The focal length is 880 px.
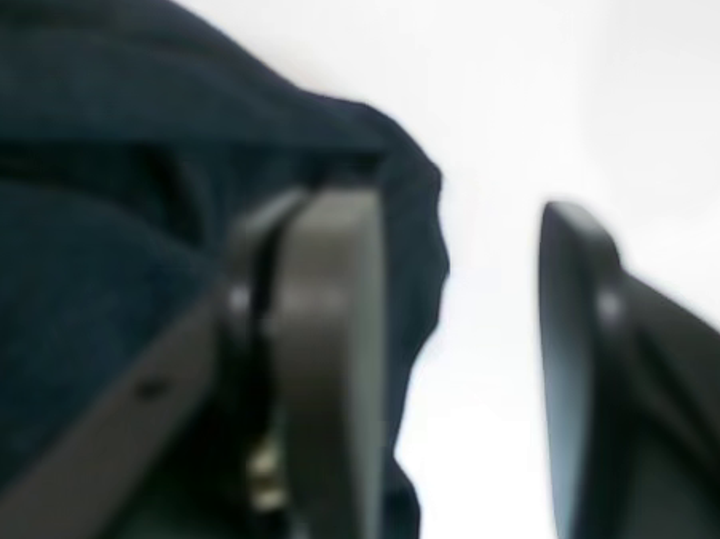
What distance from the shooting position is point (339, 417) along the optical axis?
81 mm

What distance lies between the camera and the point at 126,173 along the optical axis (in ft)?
0.574

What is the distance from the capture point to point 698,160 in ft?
0.822

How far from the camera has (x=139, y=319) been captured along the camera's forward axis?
0.175 m

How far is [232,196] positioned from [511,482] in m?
0.106

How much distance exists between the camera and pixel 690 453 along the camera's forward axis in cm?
7.1

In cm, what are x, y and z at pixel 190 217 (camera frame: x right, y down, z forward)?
(-3.3, -1.0, 18.1)

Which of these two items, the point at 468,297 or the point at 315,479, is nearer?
the point at 315,479

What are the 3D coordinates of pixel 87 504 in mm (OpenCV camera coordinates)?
(-21, 18, 69)

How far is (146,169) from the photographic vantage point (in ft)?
0.581

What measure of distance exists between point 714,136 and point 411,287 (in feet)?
0.374

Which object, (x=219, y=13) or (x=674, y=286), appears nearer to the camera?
(x=219, y=13)

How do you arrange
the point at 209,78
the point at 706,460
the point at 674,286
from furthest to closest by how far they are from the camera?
the point at 674,286, the point at 209,78, the point at 706,460

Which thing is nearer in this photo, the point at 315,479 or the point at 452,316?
the point at 315,479

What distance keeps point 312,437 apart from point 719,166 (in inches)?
8.33

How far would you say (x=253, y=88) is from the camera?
18.3 centimetres

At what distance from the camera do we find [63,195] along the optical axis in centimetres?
16.7

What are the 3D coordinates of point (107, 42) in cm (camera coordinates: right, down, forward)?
(-4.5, -4.1, 16.7)

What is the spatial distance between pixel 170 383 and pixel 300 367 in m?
0.014

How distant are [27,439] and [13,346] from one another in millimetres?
18

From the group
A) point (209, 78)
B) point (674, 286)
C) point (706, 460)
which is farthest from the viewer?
point (674, 286)

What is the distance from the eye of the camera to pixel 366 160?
0.197 m

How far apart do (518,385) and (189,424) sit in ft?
0.514
